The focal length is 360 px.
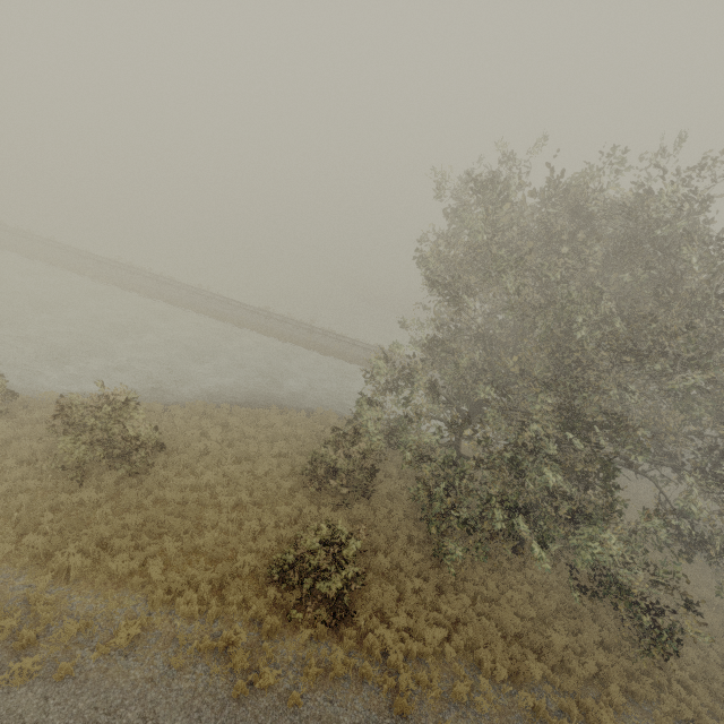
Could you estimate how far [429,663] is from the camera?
10.5 m

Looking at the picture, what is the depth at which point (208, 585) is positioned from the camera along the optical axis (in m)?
10.7

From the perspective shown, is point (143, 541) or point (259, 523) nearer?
point (143, 541)

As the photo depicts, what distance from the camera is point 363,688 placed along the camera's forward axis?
9.46 m

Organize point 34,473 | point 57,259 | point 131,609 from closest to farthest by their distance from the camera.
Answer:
point 131,609, point 34,473, point 57,259

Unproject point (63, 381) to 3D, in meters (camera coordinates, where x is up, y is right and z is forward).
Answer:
(-0.95, -14.27, 17.33)

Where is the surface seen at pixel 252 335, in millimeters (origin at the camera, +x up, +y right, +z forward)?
(2314, -9504, 31516)

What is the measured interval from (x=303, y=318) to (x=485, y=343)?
29.5 meters

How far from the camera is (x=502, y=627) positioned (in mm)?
12531

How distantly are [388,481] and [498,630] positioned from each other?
7.22 metres

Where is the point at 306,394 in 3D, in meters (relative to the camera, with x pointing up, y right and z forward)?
(-2.18, -3.78, 24.42)

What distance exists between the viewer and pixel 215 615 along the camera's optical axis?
9.83 m

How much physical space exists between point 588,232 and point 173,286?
33456 mm

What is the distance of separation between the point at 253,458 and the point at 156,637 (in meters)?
7.67

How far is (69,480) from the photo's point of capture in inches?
470

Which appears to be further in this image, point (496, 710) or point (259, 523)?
point (259, 523)

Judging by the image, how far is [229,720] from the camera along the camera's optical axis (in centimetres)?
803

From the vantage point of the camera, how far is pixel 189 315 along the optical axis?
3106 centimetres

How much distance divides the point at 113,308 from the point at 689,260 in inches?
1279

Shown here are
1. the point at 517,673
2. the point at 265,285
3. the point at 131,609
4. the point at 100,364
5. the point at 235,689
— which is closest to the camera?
the point at 235,689

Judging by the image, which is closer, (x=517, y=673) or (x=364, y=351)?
(x=517, y=673)

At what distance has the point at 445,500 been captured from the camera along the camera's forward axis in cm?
1299
